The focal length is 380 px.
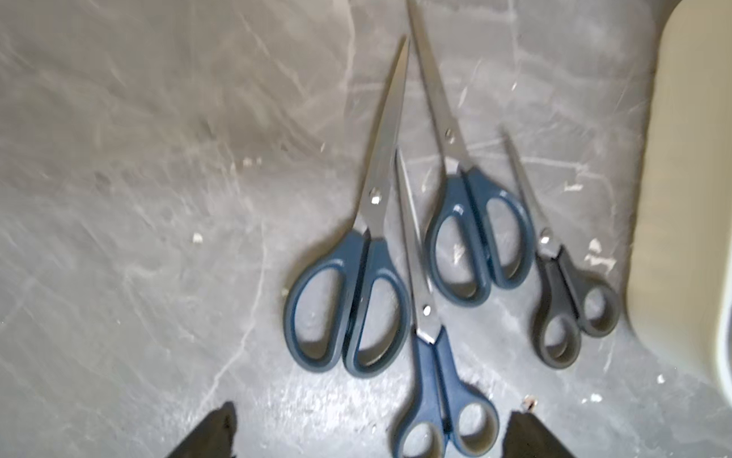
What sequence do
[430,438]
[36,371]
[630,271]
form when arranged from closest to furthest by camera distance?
[36,371], [430,438], [630,271]

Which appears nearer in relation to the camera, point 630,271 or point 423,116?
point 423,116

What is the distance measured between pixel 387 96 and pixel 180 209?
11.6 centimetres

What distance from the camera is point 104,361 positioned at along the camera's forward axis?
0.178 metres

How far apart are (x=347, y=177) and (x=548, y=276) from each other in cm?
13.1

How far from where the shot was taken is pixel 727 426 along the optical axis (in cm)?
28.3

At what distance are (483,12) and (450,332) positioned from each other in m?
0.170

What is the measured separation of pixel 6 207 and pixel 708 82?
13.25 inches

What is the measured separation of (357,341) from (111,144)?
0.477ft

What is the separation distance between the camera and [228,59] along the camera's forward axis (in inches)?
7.04

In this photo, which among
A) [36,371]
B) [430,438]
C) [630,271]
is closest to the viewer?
[36,371]

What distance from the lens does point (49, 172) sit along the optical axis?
0.542ft

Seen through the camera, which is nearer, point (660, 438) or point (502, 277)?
point (502, 277)

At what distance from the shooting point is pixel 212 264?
0.610ft

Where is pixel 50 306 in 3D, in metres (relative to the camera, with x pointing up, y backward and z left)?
(-0.032, -0.170, 0.142)

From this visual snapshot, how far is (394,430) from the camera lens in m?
0.220

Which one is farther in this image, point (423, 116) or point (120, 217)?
point (423, 116)

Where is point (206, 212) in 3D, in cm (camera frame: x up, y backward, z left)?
(0.8, -18.3, 7.7)

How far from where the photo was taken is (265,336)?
0.196 m

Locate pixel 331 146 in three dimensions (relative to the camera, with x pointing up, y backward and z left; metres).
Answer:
(0.040, -0.195, 0.018)

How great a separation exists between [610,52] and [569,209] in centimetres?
9.2

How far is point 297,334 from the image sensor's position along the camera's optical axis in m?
0.200

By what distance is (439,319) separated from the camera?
22.1cm
